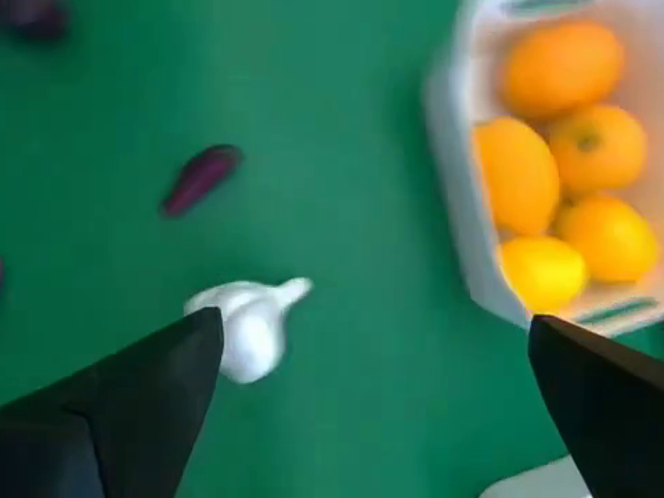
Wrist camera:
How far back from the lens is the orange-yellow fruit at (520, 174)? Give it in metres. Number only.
0.264
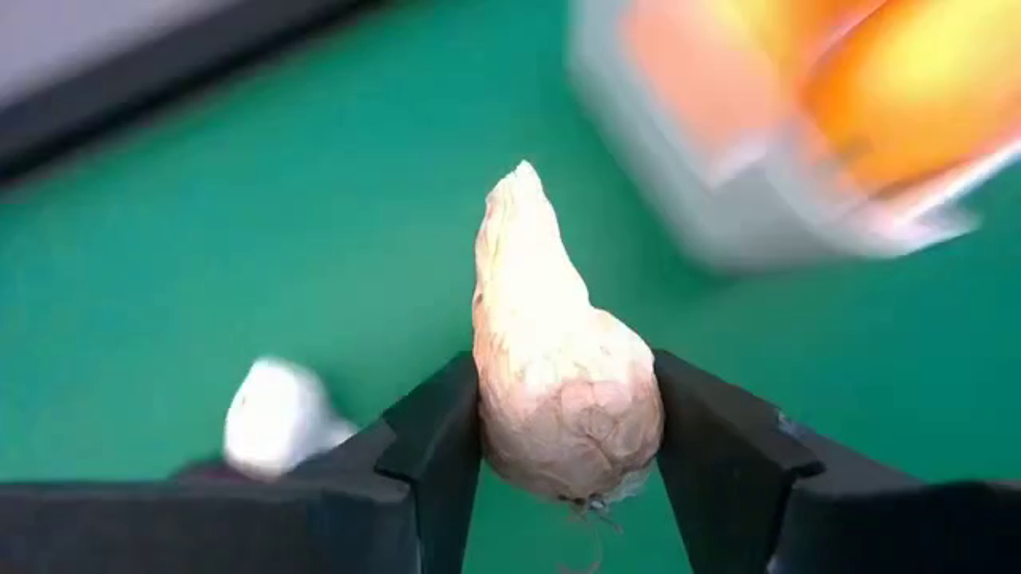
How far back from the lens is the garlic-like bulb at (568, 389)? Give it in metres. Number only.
0.087
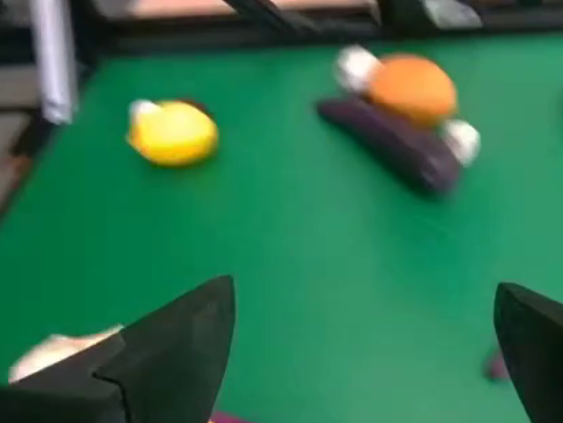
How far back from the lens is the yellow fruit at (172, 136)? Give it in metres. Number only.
0.376
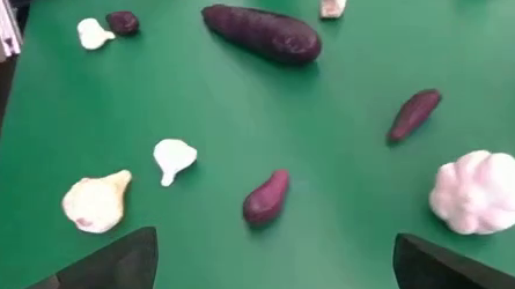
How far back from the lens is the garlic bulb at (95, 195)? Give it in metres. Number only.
0.290
